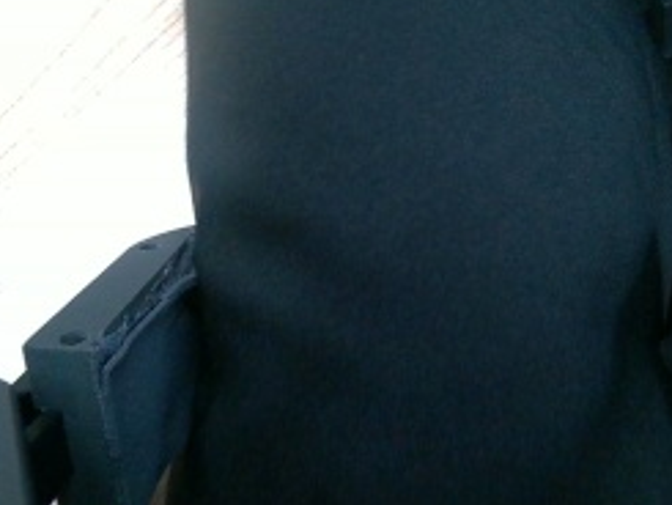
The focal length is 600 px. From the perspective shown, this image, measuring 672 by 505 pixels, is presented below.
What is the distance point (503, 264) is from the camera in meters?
0.080

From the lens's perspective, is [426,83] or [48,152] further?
[48,152]

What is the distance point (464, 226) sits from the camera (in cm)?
8.0

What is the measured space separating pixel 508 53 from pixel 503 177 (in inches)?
0.76

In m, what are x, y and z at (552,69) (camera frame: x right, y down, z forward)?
(0.032, -0.027, 0.086)

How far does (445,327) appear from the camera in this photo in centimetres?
7.9

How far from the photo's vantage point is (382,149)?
0.083 metres

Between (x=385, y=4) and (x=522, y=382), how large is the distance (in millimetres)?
58

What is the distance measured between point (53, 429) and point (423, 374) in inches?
1.74

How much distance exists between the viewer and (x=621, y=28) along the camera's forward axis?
9.9cm

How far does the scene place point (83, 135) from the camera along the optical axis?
11.9 cm

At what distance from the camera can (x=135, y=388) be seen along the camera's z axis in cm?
7.4

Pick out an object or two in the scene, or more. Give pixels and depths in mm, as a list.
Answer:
- cloth [418, 130]: 83 mm

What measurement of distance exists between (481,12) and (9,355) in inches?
3.81

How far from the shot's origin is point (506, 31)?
8.6cm

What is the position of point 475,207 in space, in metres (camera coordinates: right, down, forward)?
(0.019, -0.006, 0.081)

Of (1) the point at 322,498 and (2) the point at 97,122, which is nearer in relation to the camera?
(1) the point at 322,498
